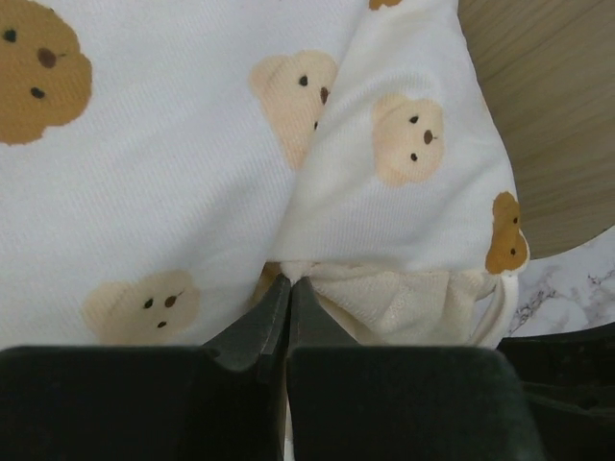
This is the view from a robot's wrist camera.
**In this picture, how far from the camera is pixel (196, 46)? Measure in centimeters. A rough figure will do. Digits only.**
13

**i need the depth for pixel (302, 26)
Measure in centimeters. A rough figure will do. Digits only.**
14

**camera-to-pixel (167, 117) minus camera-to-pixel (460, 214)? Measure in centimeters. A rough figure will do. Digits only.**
-5

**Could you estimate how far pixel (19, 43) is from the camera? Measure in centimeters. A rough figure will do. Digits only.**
11

